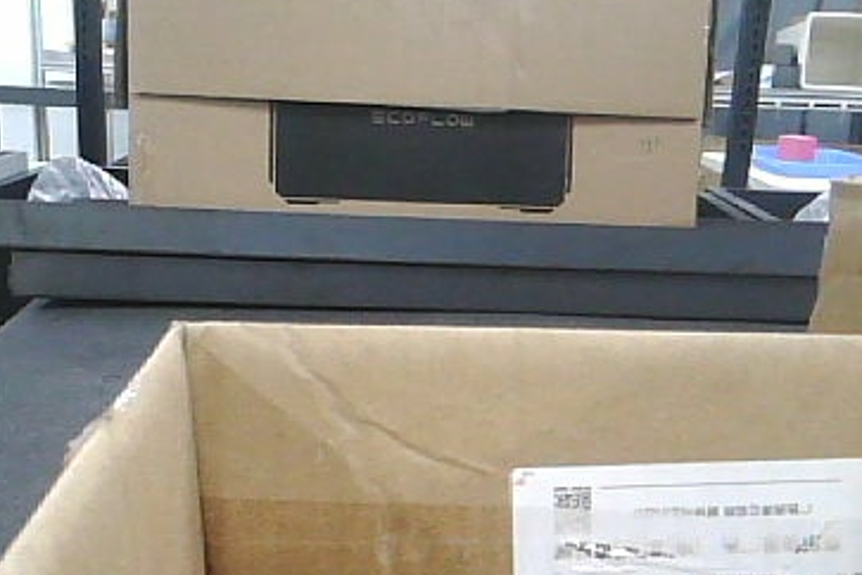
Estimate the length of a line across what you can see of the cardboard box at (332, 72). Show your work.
Physical span ≈ 48.9 cm
Edge pixels: (131, 63), (707, 91)
Apparent span = sqrt((707 - 131)^2 + (91 - 63)^2) = 577 px
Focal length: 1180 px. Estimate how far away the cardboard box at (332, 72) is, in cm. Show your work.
Distance from the camera = focal length * physical span / apparent span = 1180 * 48.9 / 577 = 100.0 cm
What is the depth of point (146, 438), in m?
0.302
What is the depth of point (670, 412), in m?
0.346
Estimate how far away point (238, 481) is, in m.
0.353
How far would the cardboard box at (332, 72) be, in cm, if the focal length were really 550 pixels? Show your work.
Distance from the camera = focal length * physical span / apparent span = 550 * 48.9 / 577 = 46.6 cm
